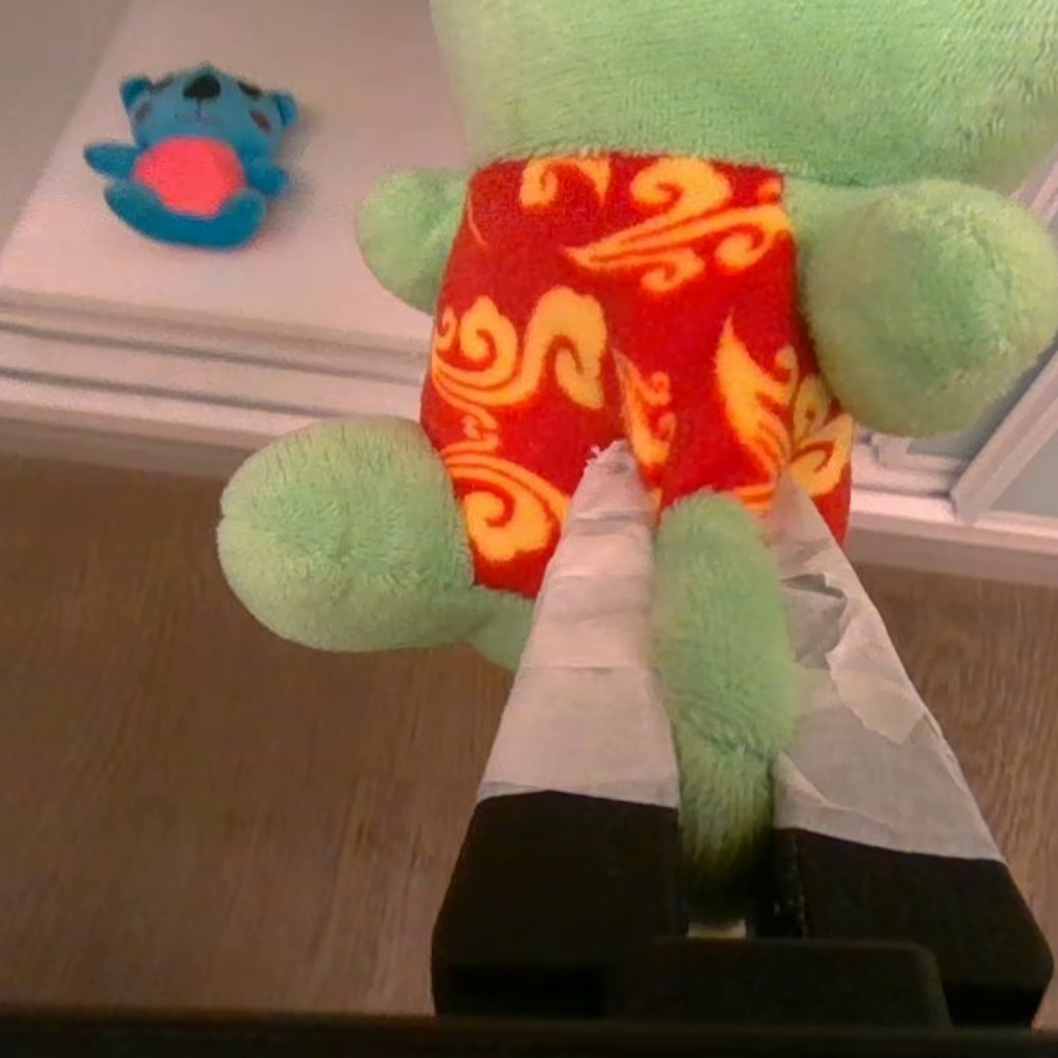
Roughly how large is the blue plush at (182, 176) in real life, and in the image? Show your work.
Actual span ≈ 15.3 cm
Endpoints: (159, 240), (222, 71)
Span in pixels = sqrt((222 - 159)^2 + (240 - 71)^2) = 180 px
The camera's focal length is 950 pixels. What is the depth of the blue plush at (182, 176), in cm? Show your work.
Depth = focal length * actual span / span in pixels = 950 * 15.3 / 180 = 80.8 cm
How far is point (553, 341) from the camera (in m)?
0.135
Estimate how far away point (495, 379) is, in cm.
13.8
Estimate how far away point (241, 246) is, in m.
0.801
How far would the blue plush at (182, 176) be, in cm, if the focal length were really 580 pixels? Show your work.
Depth = focal length * actual span / span in pixels = 580 * 15.3 / 180 = 49.3 cm
